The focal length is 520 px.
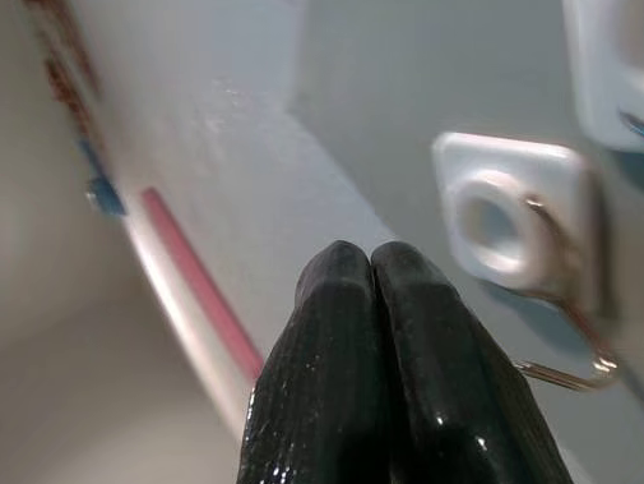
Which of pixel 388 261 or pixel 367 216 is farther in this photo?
pixel 367 216

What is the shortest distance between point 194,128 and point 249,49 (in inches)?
6.28

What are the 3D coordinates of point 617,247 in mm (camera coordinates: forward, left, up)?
(108, -63, -1)

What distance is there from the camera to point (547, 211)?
0.114m

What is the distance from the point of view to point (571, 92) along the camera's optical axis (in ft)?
0.327

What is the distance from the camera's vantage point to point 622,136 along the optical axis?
0.089 metres

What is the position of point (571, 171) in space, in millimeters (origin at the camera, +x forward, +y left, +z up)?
(105, -52, 15)

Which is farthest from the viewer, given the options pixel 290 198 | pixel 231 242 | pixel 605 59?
pixel 231 242

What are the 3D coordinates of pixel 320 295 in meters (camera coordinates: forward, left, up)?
(0.072, 0.000, -0.007)

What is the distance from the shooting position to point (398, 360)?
6.7 cm

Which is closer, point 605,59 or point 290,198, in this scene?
point 605,59

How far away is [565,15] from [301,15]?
111 millimetres

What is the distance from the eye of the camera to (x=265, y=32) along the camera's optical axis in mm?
215

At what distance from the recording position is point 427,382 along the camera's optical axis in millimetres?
61

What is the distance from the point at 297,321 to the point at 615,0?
0.226ft

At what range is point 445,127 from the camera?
13.8 cm

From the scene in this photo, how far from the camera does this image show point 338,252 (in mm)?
91

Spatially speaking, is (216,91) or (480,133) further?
(216,91)

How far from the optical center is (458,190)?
0.132 meters

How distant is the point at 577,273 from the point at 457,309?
0.061 m

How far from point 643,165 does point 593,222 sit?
0.018 metres

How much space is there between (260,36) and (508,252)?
0.487 feet

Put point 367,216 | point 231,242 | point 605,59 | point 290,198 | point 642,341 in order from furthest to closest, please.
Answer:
1. point 231,242
2. point 290,198
3. point 367,216
4. point 642,341
5. point 605,59
